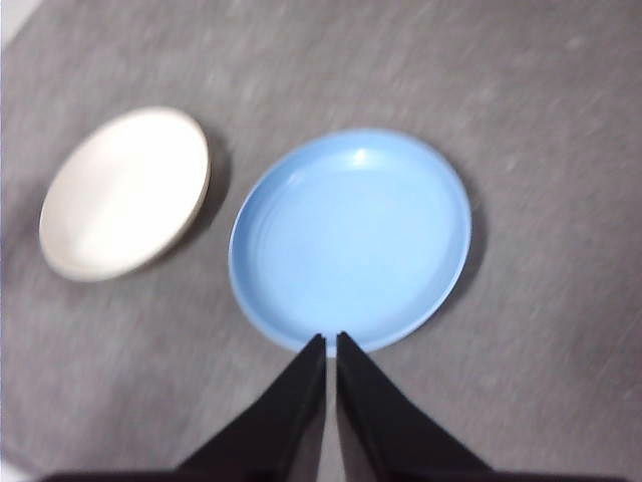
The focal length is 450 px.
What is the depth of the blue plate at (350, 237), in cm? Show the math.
Physical size ≈ 19.8 cm
Edge pixels: (230, 240), (469, 240)
Size in pixels = 469 - 230 = 239 px
Depth = focal length × physical size / size in pixels = 450 × 19.8 / 239 = 37.3 cm
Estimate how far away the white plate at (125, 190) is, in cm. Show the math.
Physical size ≈ 20.0 cm
Edge pixels: (53, 268), (198, 124)
Size in pixels = √((198 - 53)² + (268 - 124)²) = 204 px
Depth = focal length × physical size / size in pixels = 450 × 20.0 / 204 = 44.1 cm
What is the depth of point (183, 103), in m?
0.53
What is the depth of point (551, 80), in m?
0.39
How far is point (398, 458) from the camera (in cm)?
6.9
